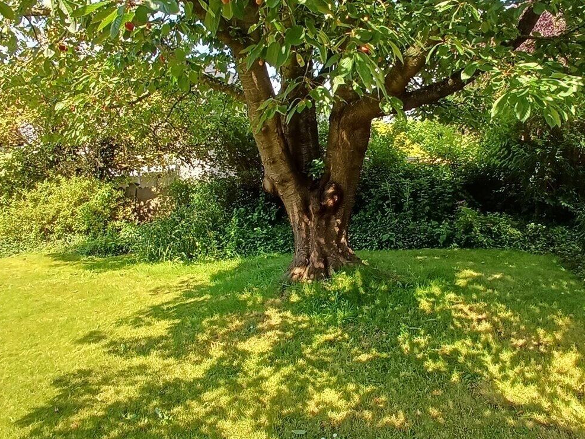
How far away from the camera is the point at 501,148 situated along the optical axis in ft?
28.6

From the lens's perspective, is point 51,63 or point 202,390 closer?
point 202,390

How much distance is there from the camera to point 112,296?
6.18 m

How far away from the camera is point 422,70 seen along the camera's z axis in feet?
16.4

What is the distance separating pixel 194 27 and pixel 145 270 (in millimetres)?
5126

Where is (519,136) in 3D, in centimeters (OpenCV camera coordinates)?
(436, -159, 845)

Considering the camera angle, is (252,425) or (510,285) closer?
(252,425)

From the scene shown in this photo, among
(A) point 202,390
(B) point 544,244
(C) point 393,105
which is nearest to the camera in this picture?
(C) point 393,105

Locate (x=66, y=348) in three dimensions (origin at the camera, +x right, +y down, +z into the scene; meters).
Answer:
(-2.09, 1.19, 4.64)

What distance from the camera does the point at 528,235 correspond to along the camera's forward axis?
25.5 ft

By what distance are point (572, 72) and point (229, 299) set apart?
414 cm

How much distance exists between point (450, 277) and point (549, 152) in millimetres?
4266

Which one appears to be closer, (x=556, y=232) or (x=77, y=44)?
(x=77, y=44)

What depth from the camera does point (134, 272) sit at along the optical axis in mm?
7394

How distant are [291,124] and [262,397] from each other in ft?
15.5

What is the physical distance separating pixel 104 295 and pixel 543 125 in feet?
25.3

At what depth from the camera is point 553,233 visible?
7.61 metres

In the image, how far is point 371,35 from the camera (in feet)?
9.29

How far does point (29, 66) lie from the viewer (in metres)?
5.75

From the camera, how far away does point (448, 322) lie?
14.5 ft

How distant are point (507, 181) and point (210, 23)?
7.96 meters

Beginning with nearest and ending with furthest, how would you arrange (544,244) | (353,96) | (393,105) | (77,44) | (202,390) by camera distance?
(393,105)
(202,390)
(353,96)
(77,44)
(544,244)

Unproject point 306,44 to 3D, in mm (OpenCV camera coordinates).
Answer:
(100, -1076, 2812)
